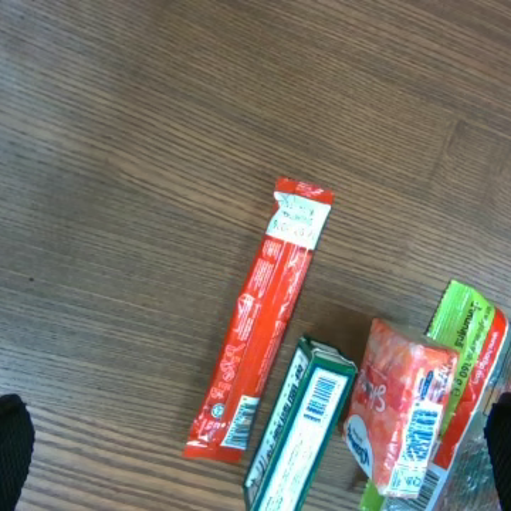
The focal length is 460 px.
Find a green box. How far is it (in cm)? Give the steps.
Pixel: (315, 389)
Opposite edges: (269, 420), (326, 442)
Span in the image = √((326 − 269)² + (442 − 420)²) = 61 px
True span ≈ 3.2 cm
Depth = focal length × true span ÷ span in the image = 460 × 3.2 ÷ 61 = 24.1 cm
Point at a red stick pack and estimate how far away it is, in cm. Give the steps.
Pixel: (266, 303)
Opposite edges: (211, 458), (307, 184)
Span in the image = √((307 − 211)² + (458 − 184)²) = 290 px
True span ≈ 15.3 cm
Depth = focal length × true span ÷ span in the image = 460 × 15.3 ÷ 290 = 24.3 cm
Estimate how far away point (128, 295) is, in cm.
23.4
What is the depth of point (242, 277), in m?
0.243
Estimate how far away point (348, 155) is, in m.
0.247
